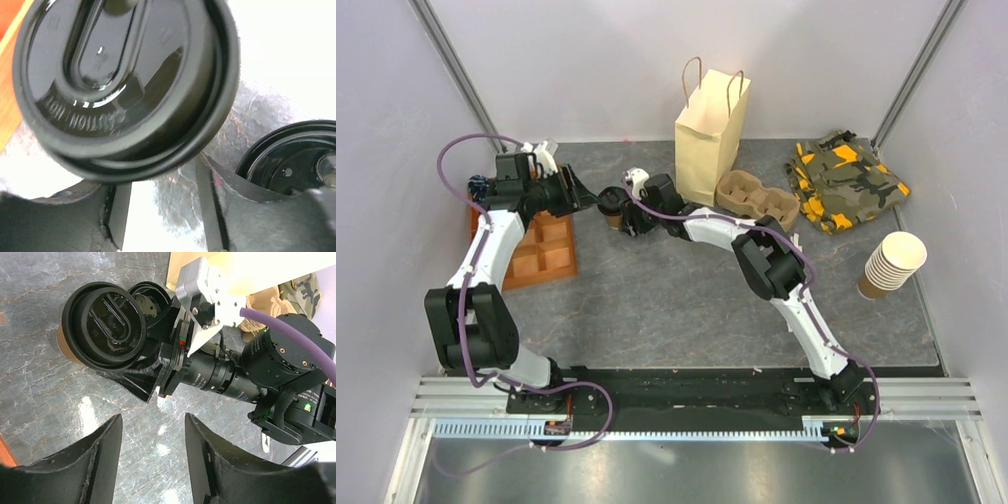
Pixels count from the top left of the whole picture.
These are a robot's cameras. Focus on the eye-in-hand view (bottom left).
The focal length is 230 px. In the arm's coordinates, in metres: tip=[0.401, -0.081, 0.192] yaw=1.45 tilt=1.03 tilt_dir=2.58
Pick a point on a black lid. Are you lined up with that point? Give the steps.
Black lid: at (106, 324)
Where the gripper would land if lowered straight down: (74, 406)
Gap right in the image ≈ 0.000 m
Gap up in the image ≈ 0.084 m
Image right, in the arm's axes = (cos(yaw), sin(yaw)) = (cos(1.45), sin(1.45)) = (0.121, 0.993)
Image up, in the arm's axes = (-sin(yaw), cos(yaw)) = (-0.993, 0.121)
Move = gap right × image right + gap up × image up = 0.000 × (0.121, 0.993) + 0.084 × (-0.993, 0.121) = (-0.083, 0.010) m
Goal = tip + move = (0.401, -0.081) + (-0.083, 0.010) = (0.318, -0.071) m
Length of the move = √((-0.083)² + 0.010²) = 0.084 m
Lined up (within 0.02 m)? 0.084 ≥ 0.02, so no
